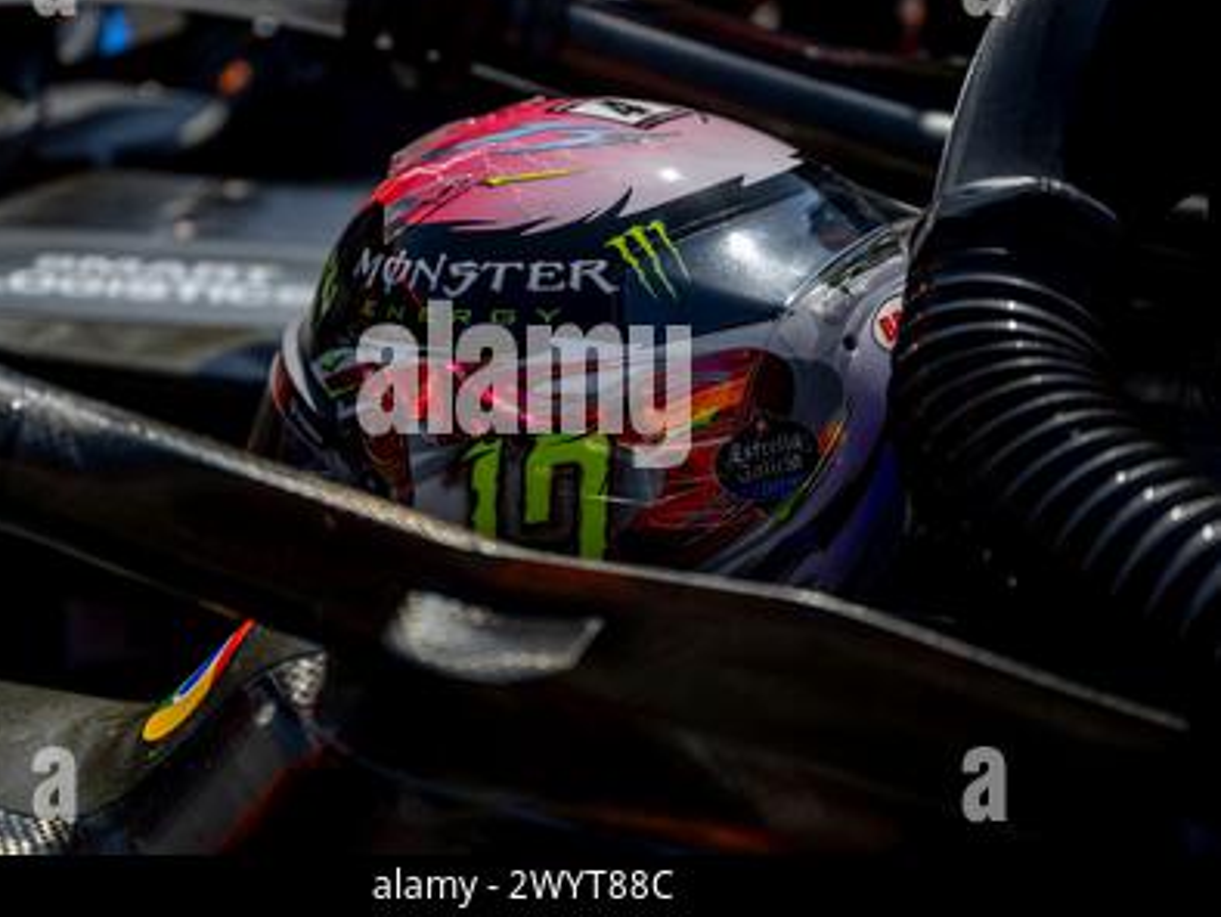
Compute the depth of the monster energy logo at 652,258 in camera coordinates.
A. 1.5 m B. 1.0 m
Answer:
A
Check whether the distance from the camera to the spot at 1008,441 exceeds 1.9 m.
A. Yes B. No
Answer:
B
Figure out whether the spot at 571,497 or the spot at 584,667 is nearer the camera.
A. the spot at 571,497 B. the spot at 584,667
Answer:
B
